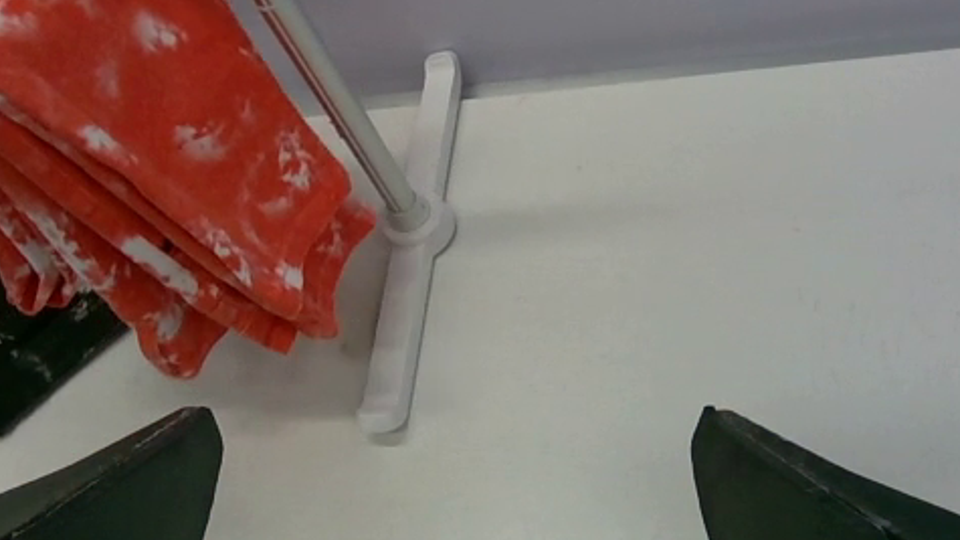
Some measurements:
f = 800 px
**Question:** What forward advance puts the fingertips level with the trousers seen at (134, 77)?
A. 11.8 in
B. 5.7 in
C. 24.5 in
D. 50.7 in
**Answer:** A

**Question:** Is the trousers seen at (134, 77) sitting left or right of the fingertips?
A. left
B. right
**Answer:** A

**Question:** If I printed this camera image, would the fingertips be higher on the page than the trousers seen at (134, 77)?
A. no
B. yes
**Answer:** A

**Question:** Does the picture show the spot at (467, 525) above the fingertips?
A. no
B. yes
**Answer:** A

